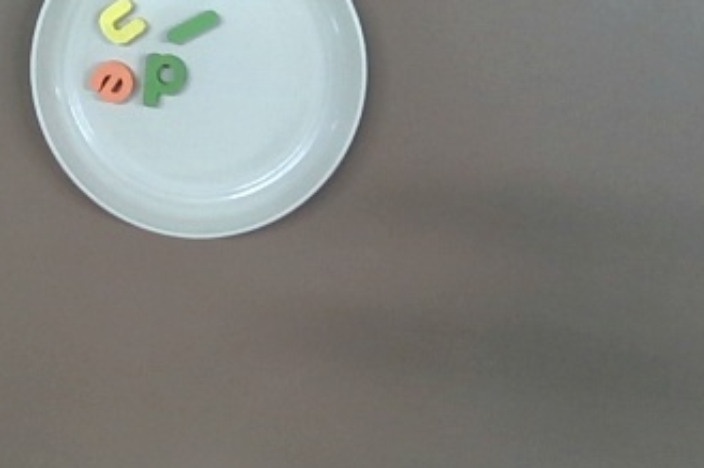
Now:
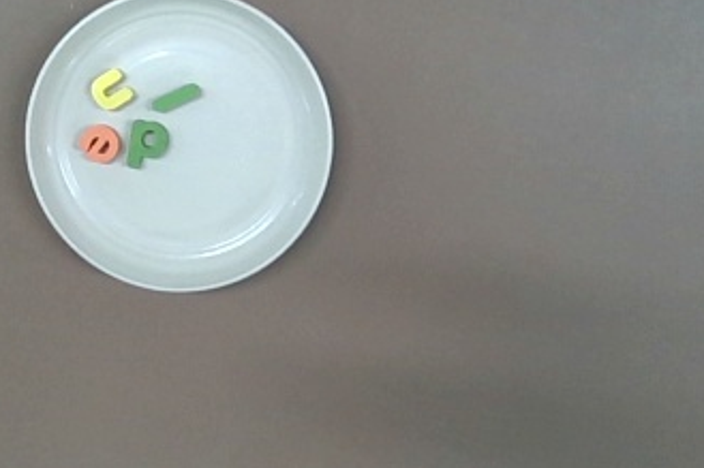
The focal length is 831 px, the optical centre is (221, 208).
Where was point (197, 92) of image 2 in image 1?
[216, 20]
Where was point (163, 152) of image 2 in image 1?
[181, 88]
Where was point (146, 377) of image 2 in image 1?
[175, 329]
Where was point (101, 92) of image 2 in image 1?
[110, 25]
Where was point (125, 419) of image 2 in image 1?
[155, 374]
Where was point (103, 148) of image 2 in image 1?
[116, 87]
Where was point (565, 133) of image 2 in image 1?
[622, 44]
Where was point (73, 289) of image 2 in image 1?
[93, 240]
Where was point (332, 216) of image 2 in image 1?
[368, 148]
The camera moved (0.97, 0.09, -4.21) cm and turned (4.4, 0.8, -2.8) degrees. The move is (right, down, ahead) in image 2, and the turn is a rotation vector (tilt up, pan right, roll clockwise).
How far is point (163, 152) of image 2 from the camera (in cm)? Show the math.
In image 1: (181, 88)
Lens distortion: small
Corrected for the turn = (181, 88) rotated by (-4.4, -0.8, 2.8) degrees = (174, 150)
Shift in x = 174 - 163 = 11 px
Pixels from centre = 174 - 221 = -47 px
Depth = (focal length * move right - pixels from centre * move ahead) / shift = (831 * 0.97 - (-47) * (-4.21)) / 11 = (806.07 - 197.87) / 11 = 608.2 / 11 = 55.3 cm
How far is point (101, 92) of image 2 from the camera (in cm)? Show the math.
In image 1: (110, 25)
Lens distortion: small
Corrected for the turn = (110, 25) rotated by (-4.4, -0.8, 2.8) degrees = (107, 85)
Shift in y = 85 - 92 = -7 px, too small to triangulate
Depth: about 54.6 cm
